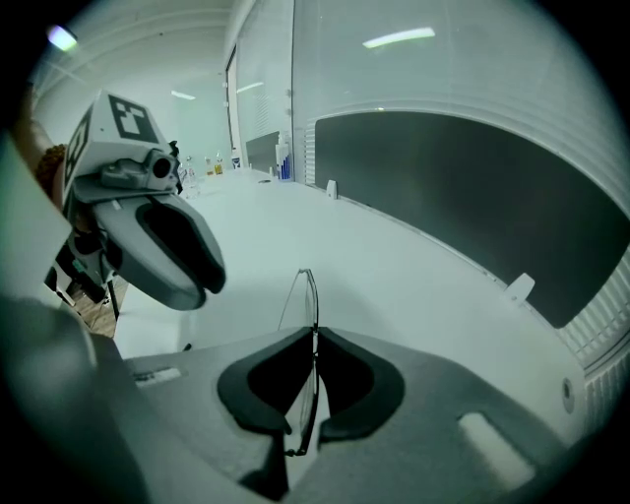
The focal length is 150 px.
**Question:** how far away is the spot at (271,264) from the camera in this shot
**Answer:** 0.231m

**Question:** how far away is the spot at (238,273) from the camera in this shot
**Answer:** 0.215m

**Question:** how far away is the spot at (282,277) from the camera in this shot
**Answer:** 0.211m

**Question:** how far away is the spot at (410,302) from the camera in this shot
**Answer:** 0.171m

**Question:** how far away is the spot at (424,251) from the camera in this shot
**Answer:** 0.253m

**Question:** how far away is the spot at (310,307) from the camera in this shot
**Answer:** 0.172m

